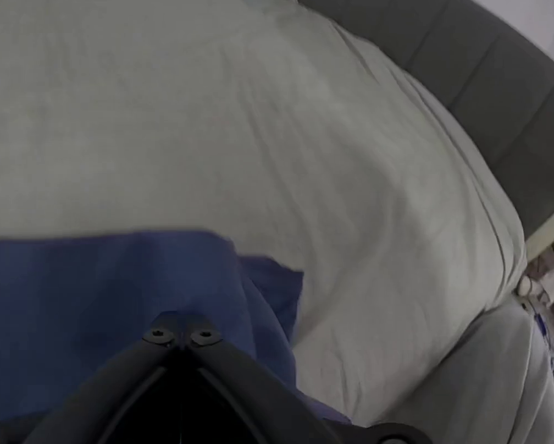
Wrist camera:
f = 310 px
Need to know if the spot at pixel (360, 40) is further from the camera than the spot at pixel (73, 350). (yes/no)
Yes.
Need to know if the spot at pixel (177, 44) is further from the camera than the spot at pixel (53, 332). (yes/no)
Yes.
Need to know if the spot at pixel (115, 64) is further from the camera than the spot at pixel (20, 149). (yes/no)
Yes.
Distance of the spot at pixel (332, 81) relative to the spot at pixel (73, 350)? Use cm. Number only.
55.6
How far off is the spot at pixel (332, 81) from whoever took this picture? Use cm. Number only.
53.6
